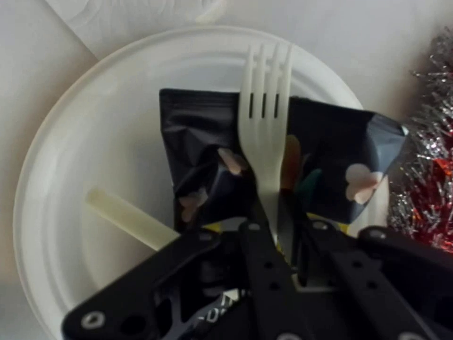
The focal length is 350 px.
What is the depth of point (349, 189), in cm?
14.6
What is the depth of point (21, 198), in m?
0.18
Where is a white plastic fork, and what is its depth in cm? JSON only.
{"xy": [264, 137], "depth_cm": 15.8}
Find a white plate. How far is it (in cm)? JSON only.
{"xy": [39, 189], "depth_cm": 17.7}
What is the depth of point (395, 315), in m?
0.08
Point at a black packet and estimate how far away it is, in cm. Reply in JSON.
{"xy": [324, 141], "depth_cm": 14.9}
